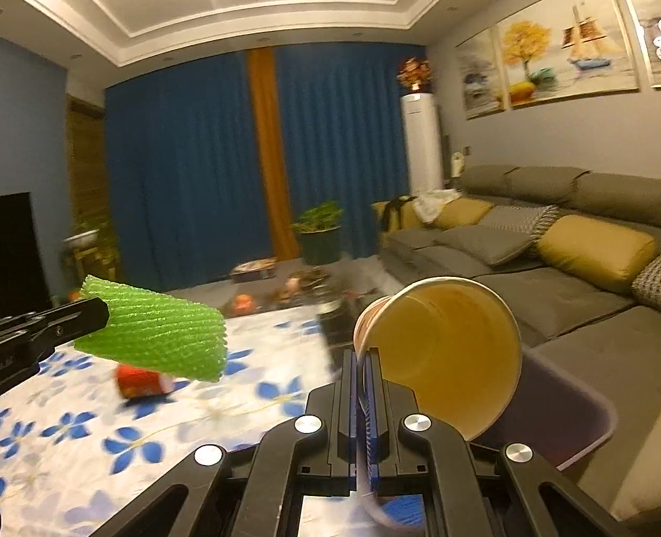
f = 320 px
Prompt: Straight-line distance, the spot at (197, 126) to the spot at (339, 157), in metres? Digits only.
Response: 1.57

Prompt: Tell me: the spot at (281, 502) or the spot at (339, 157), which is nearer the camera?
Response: spot at (281, 502)

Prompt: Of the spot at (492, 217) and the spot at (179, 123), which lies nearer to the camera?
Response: spot at (492, 217)

